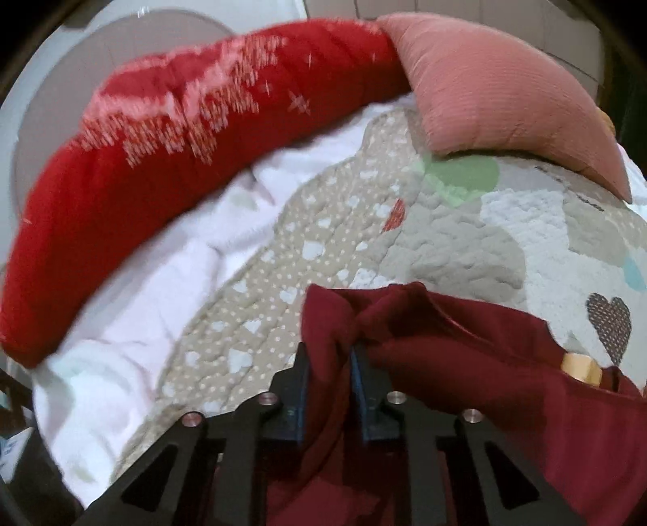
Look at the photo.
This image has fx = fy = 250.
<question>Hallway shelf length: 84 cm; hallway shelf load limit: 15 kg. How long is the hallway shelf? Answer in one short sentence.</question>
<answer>The hallway shelf is 84 cm long.</answer>
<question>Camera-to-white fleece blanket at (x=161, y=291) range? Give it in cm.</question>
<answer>About 20.5 centimetres.</answer>
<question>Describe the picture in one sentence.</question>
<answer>A black two-fingered gripper is at a dark red cloth lying on a patterned quilt, with a long red pillow, a pink pillow and white fabric behind it.</answer>
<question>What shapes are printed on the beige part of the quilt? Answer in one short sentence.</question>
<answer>It is printed with small white hearts.</answer>
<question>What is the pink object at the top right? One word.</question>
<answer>Pillow</answer>
